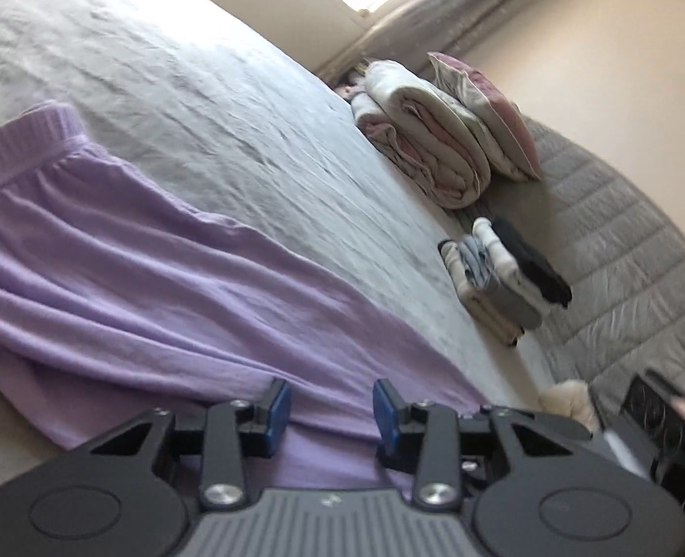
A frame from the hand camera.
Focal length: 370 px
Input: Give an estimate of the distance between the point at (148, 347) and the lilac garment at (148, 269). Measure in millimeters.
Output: Roughly 36mm.
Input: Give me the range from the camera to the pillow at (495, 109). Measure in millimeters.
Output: Roughly 1043mm.
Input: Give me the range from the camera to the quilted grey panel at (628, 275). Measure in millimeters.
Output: Roughly 842mm.
